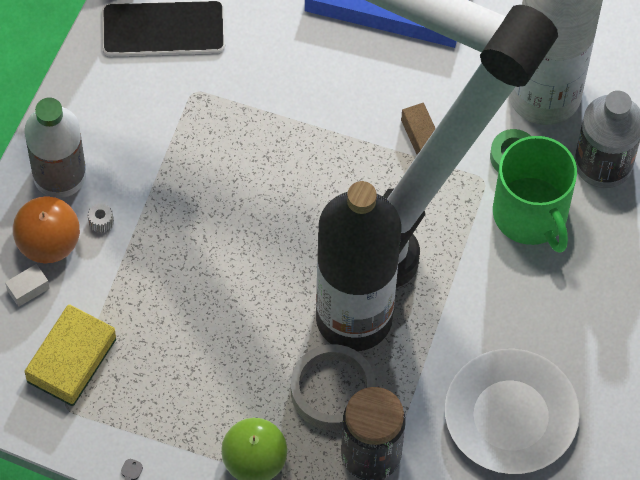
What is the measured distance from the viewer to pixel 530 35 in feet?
7.892

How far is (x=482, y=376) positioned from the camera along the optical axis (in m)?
2.929

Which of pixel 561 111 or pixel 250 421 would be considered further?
pixel 561 111

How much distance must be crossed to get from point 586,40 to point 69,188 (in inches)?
24.32

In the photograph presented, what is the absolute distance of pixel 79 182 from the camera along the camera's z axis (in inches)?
118.92

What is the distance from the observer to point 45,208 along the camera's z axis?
9.665ft

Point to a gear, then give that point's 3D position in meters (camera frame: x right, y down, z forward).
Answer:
[102, 222], at (-0.250, -0.020, 2.993)

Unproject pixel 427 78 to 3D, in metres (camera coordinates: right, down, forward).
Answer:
(0.128, -0.192, 3.104)

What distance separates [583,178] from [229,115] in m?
0.423

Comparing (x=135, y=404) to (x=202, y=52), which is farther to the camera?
(x=202, y=52)

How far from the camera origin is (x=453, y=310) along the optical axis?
297.5 centimetres

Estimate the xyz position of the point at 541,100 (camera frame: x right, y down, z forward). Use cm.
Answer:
(25.7, -16.2, 302.7)

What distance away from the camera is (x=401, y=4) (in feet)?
8.250

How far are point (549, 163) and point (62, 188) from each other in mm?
562

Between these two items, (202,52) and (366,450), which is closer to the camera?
(366,450)

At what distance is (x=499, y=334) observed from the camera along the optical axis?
116.64 inches

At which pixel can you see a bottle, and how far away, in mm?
(608, 140), 2949 mm

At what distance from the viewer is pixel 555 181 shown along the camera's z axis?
302.7 centimetres

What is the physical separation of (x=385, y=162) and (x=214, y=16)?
0.279 metres
